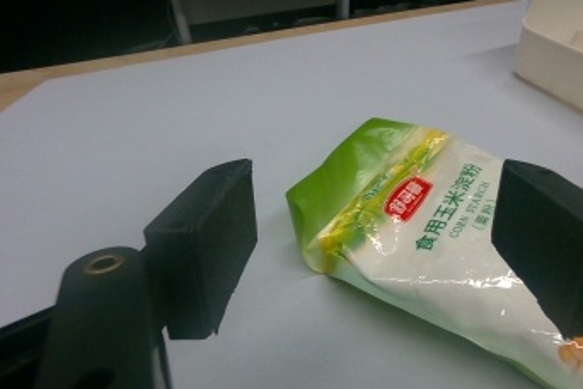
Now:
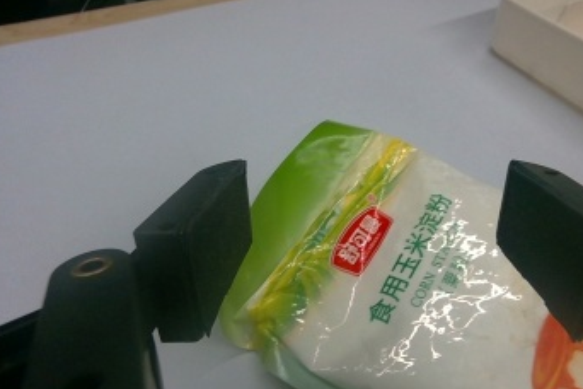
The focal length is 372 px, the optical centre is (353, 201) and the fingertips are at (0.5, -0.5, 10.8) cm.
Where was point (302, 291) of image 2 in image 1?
[361, 228]
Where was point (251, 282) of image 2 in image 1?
[321, 220]
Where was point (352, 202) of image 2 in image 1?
[399, 170]
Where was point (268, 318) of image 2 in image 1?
[336, 243]
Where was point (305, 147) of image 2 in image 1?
[359, 135]
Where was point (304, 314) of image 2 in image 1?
[363, 243]
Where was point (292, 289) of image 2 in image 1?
[353, 226]
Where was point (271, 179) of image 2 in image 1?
[333, 153]
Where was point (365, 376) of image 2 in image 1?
[413, 283]
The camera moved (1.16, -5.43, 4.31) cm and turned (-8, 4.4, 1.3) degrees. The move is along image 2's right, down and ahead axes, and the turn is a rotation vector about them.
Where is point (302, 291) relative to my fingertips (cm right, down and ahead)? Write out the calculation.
Match in image 1: (361, 228)
Lens distortion: small
Without the rotation = (361, 228) rotated by (8, -4.4, -1.3) degrees = (332, 176)
Shift in y = 176 − 291 = -115 px
Pixels from centre = 176 − 201 = -25 px
Depth = (focal length × move down − pixels from centre × move ahead) / shift = (372 × (-5.43) − (-25) × 4.31) / (-115) = (-2019.96 − (-107.75)) / (-115) = -1912.21 / (-115) = 16.6 cm
Right of the camera = (x − centre x) × depth / focal length = (302 − 353) × 16.6 / 372 = -2.3 cm
Down from the camera = (y − centre y) × depth / focal length = (291 − 201) × 16.6 / 372 = 4.0 cm
From the fingertips = (right, down, depth) − fingertips = (-2.3, 4.0, 16.6) − (0.5, -0.5, 10.8) = (-2.8, 4.5, 5.8) cm
If I closed now, would that point be between the fingertips? no
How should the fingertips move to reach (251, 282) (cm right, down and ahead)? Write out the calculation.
Match in image 1: (321, 220)
Lens distortion: small
Without the rotation = (321, 220) rotated by (8, -4.4, -1.3) degrees = (292, 169)
Shift in y = 169 − 282 = -113 px
Pixels from centre = 169 − 201 = -32 px
Depth = (focal length × move down − pixels from centre × move ahead) / shift = (372 × (-5.43) − (-32) × 4.31) / (-113) = (-2019.96 − (-137.92)) / (-113) = -1882.04 / (-113) = 16.7 cm
Right of the camera = (x − centre x) × depth / focal length = (251 − 353) × 16.7 / 372 = -4.6 cm
Down from the camera = (y − centre y) × depth / focal length = (282 − 201) × 16.7 / 372 = 3.6 cm
From the fingertips = (right, down, depth) − fingertips = (-4.6, 3.6, 16.7) − (0.5, -0.5, 10.8) = (-5.1, 4.1, 5.9) cm
If I closed now, would that point be between the fingertips? no
